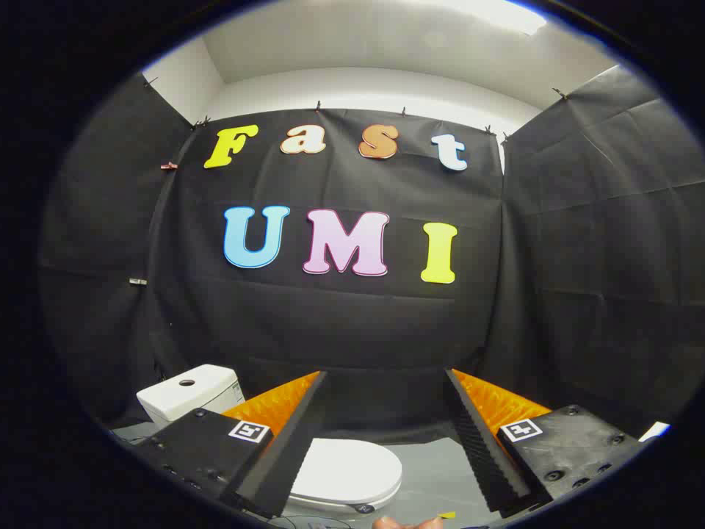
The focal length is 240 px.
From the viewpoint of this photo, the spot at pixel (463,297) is 0.971 m away.
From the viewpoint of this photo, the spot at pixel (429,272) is 0.979 m away.
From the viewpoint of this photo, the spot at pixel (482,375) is 0.924 m away.
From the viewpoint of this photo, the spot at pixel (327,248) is 0.990 m away.
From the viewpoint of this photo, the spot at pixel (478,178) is 1.017 m away.
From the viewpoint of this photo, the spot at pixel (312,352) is 0.967 m away.
